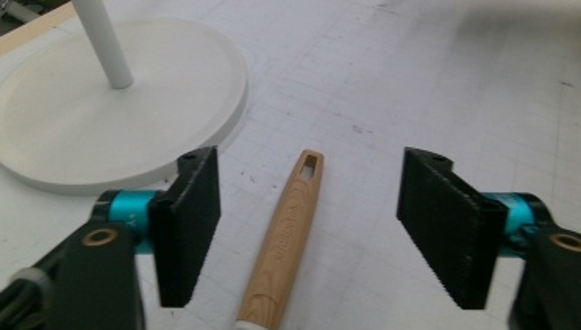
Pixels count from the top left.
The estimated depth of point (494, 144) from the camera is 262 millimetres.
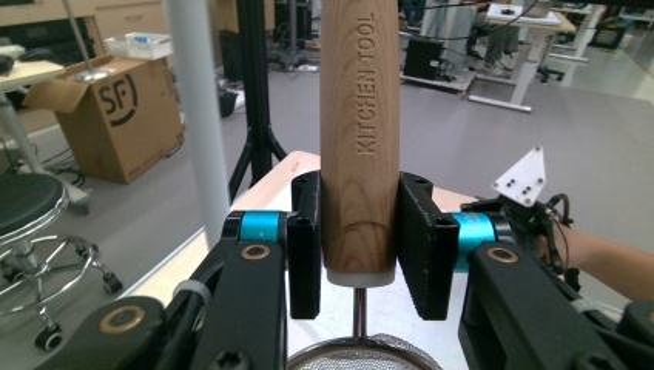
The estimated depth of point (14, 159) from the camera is 1792 millimetres.
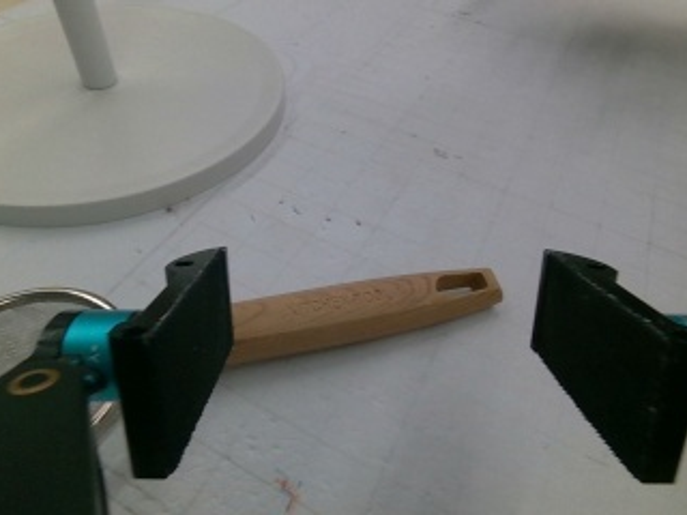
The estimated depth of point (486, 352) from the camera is 181 millimetres.
